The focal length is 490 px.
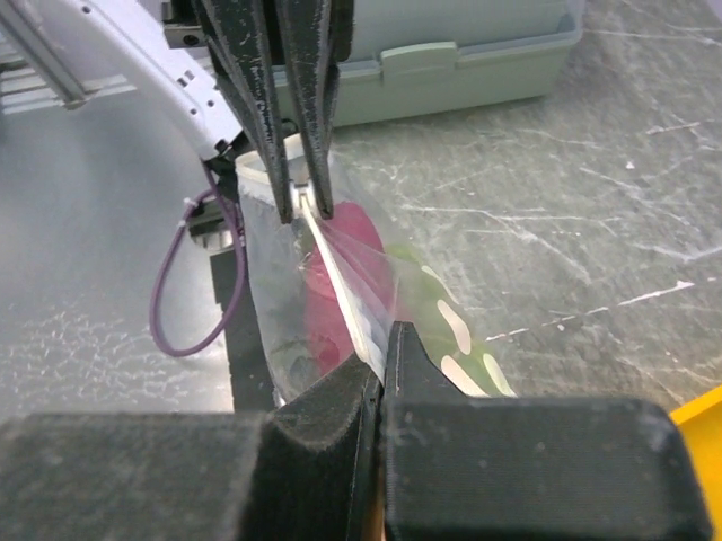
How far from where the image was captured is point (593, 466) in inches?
1.18

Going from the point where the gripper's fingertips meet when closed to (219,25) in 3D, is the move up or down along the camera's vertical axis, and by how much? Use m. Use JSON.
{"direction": "up", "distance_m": 0.099}

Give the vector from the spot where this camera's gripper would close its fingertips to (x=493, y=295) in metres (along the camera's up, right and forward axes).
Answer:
(-0.012, 0.147, 0.418)

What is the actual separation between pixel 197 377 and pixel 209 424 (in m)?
0.563

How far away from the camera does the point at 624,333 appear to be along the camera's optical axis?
0.531m

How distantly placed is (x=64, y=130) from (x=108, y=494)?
2.750ft

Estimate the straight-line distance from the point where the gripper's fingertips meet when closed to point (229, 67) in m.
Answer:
0.114

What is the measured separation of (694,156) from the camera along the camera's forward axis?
620 mm

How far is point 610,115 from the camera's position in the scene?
2.167ft

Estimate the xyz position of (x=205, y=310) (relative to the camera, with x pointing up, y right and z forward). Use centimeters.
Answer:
(-4.7, -17.9, 59.4)

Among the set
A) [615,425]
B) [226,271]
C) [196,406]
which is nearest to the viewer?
[615,425]

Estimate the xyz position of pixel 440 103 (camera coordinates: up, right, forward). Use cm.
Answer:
(22.9, 10.9, 66.0)

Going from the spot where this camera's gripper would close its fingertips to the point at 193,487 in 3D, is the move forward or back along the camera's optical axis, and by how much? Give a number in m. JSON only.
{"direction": "back", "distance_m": 0.117}

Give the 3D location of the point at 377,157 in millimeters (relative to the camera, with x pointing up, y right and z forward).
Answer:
(154, 24, 668)

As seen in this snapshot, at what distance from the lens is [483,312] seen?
1.837 feet

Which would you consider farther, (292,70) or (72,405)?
(72,405)

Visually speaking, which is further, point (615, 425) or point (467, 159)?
point (467, 159)

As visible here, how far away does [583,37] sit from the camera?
72.7 cm

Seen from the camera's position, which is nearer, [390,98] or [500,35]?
[500,35]

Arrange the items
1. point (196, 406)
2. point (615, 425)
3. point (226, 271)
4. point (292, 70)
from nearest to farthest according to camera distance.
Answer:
point (615, 425) < point (292, 70) < point (196, 406) < point (226, 271)

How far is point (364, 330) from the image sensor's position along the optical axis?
0.403ft

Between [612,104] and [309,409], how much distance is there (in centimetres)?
74.2

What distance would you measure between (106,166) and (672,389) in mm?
763

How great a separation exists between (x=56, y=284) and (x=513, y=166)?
1.946 ft

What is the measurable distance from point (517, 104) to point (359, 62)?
24.6cm

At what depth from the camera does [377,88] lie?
616 millimetres

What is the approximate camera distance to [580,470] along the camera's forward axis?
0.099 feet
